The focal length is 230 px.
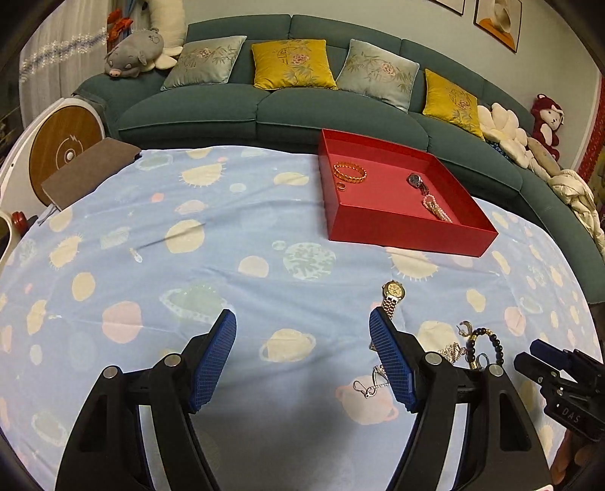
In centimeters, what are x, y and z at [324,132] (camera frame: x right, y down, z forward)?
(3.8, -21.7, 37.9)

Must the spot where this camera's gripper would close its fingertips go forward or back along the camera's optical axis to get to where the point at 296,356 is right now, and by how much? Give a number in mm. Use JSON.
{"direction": "forward", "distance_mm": 38}

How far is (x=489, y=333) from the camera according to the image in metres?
0.19

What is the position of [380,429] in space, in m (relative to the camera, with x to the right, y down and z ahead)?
(0.057, 0.132, 0.132)

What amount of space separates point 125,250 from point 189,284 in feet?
0.33

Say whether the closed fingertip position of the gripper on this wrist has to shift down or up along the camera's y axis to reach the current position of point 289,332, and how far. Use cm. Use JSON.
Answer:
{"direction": "down", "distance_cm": 2.8}

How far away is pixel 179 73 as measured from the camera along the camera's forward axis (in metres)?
0.86

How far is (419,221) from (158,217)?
0.995 ft

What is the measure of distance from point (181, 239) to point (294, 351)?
0.17 meters

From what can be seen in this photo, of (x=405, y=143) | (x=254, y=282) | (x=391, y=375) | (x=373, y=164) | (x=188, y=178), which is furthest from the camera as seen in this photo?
(x=405, y=143)

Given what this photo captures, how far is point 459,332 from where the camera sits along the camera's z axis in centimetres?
19.4

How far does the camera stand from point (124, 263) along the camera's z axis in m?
0.20

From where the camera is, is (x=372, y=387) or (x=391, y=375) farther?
(x=372, y=387)

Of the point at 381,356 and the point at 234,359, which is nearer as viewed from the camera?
the point at 381,356

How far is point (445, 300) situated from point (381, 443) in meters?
0.16

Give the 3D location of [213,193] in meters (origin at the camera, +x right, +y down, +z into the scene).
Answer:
(-0.121, -0.080, 0.290)

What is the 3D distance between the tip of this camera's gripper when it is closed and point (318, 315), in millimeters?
68

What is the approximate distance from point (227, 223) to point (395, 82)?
4.068 feet

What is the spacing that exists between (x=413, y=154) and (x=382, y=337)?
428 mm

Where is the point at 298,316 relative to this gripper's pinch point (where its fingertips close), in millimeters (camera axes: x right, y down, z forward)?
(-4, 18, 61)

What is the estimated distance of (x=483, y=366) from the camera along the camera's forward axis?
0.549ft

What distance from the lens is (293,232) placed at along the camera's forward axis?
258 mm

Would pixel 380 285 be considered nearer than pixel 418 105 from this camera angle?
Yes

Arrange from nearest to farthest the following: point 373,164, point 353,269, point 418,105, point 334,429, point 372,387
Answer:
1. point 334,429
2. point 372,387
3. point 353,269
4. point 373,164
5. point 418,105

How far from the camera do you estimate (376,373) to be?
165mm

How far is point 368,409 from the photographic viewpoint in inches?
5.65

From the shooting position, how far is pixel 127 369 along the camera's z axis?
13.2 centimetres
